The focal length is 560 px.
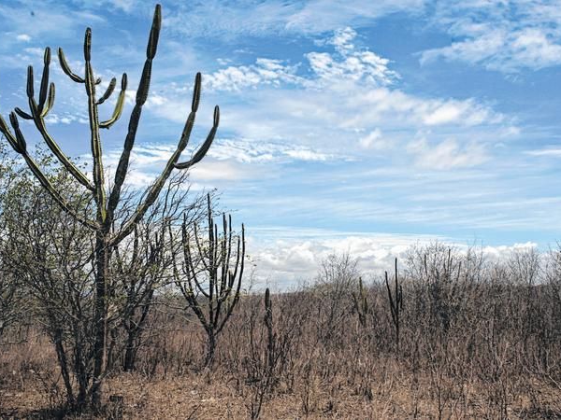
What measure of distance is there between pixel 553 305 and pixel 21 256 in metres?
12.8

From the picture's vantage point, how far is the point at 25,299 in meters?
9.28

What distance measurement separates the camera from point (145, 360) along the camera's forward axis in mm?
11996

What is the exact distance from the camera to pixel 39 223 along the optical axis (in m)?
8.49

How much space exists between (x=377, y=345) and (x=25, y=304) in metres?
9.02

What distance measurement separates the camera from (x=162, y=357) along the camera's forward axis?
499 inches

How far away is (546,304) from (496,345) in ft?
19.5

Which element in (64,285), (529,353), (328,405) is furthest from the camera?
(529,353)

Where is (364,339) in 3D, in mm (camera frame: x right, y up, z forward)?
(2133, -3304, 14323)

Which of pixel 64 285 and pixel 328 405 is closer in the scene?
pixel 64 285

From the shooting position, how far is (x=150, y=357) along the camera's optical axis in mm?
12013

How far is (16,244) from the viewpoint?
8.34m

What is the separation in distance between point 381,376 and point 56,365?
283 inches

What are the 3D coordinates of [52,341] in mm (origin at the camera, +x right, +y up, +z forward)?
(-3318, -1915, 8115)

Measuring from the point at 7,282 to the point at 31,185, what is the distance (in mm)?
1875

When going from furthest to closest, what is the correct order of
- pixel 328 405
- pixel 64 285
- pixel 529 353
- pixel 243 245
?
pixel 243 245 → pixel 529 353 → pixel 328 405 → pixel 64 285

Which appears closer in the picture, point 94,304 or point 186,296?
point 94,304

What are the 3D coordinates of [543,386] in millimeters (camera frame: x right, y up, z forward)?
(5089, -3428, 10914)

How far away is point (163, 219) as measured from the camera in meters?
9.01

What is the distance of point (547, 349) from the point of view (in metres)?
12.7

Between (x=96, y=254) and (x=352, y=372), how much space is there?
17.7ft

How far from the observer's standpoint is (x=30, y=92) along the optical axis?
331 inches

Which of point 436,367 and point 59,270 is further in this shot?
point 436,367
